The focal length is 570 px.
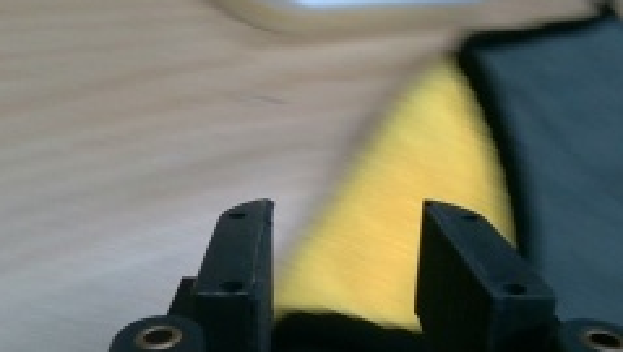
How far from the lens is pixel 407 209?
0.193 m

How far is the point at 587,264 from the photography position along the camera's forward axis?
219 mm

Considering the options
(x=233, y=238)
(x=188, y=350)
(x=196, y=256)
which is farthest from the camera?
(x=196, y=256)

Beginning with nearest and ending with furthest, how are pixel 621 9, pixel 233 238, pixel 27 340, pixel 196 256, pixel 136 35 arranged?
1. pixel 233 238
2. pixel 27 340
3. pixel 196 256
4. pixel 136 35
5. pixel 621 9

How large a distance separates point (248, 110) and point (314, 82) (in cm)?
3.6

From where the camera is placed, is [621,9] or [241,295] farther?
[621,9]

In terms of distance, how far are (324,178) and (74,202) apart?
0.079 metres

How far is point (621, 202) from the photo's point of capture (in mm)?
260

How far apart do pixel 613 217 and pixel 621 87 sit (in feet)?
0.405

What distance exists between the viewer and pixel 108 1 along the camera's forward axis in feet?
0.632

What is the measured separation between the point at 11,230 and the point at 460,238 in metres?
0.101

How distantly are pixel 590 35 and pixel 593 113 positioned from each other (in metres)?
0.090

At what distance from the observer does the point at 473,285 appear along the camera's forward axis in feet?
0.256

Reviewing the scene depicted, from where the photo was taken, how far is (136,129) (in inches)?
6.46

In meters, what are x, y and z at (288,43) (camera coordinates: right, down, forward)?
(-0.009, -0.051, 0.223)

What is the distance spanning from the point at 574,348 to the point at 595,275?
0.171 m

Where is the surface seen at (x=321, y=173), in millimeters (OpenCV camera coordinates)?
(3, -1, 187)

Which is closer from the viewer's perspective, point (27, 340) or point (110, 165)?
point (27, 340)

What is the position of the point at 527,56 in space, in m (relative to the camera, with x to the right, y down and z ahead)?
(0.114, -0.063, 0.309)

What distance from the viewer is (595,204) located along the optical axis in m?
0.250

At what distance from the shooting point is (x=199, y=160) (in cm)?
16.7

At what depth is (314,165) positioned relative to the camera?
0.614 feet
